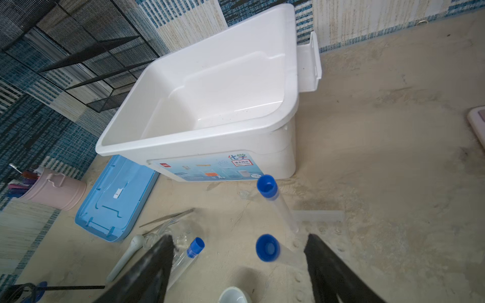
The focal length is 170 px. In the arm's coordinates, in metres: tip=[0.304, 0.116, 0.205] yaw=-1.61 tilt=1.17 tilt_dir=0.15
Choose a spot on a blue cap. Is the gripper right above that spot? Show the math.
Blue cap: at (268, 249)
Going straight down, the gripper lands at: (254, 254)
Offset right in the image ≈ 0.009 m
Offset up in the image ≈ 0.002 m
Image right, in the arm's axes = (cos(yaw), sin(yaw)) = (cos(-1.61), sin(-1.61)) = (-0.039, -0.999)
Image up, in the arm's axes = (-sin(yaw), cos(yaw)) = (0.999, -0.039)
Move = offset right * image right + offset up * image up = 0.009 * (-0.039, -0.999) + 0.002 * (0.999, -0.039) = (0.002, -0.009) m
Target = tip + move = (0.304, 0.116) + (0.002, -0.009) = (0.306, 0.107) m
Length of the move = sqrt(0.002^2 + (-0.009)^2) = 0.009 m
Lined up (within 0.02 m)? 0.009 < 0.02, so yes
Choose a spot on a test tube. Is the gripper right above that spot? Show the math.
Test tube: at (266, 185)
Going straight down, the gripper lands at: (254, 254)
Offset right in the image ≈ 0.012 m
Offset up in the image ≈ 0.047 m
Image right, in the arm's axes = (cos(yaw), sin(yaw)) = (cos(-1.61), sin(-1.61)) = (-0.039, -0.999)
Image up, in the arm's axes = (-sin(yaw), cos(yaw)) = (0.999, -0.039)
Move = offset right * image right + offset up * image up = 0.012 * (-0.039, -0.999) + 0.047 * (0.999, -0.039) = (0.046, -0.014) m
Target = tip + move = (0.304, 0.116) + (0.046, -0.014) = (0.350, 0.102) m
Length of the move = sqrt(0.046^2 + (-0.014)^2) = 0.048 m
Lined up (within 0.02 m)? 0.048 >= 0.02, so no
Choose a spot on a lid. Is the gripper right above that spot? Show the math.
Lid: at (197, 244)
Going straight down, the gripper lands at: (254, 254)
Offset right in the image ≈ -0.097 m
Offset up in the image ≈ 0.025 m
Image right, in the arm's axes = (cos(yaw), sin(yaw)) = (cos(-1.61), sin(-1.61)) = (-0.039, -0.999)
Image up, in the arm's axes = (-sin(yaw), cos(yaw)) = (0.999, -0.039)
Move = offset right * image right + offset up * image up = -0.097 * (-0.039, -0.999) + 0.025 * (0.999, -0.039) = (0.029, 0.096) m
Target = tip + move = (0.304, 0.116) + (0.029, 0.096) = (0.333, 0.212) m
Length of the move = sqrt(0.029^2 + 0.096^2) = 0.100 m
Lined up (within 0.02 m)? 0.100 >= 0.02, so no
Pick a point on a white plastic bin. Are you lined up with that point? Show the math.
White plastic bin: at (202, 122)
Going straight down, the gripper lands at: (254, 254)
Offset right in the image ≈ -0.182 m
Offset up in the image ≈ 0.331 m
Image right, in the arm's axes = (cos(yaw), sin(yaw)) = (cos(-1.61), sin(-1.61)) = (-0.039, -0.999)
Image up, in the arm's axes = (-sin(yaw), cos(yaw)) = (0.999, -0.039)
Move = offset right * image right + offset up * image up = -0.182 * (-0.039, -0.999) + 0.331 * (0.999, -0.039) = (0.338, 0.169) m
Target = tip + move = (0.304, 0.116) + (0.338, 0.169) = (0.642, 0.285) m
Length of the move = sqrt(0.338^2 + 0.169^2) = 0.378 m
Lined up (within 0.02 m)? 0.378 >= 0.02, so no
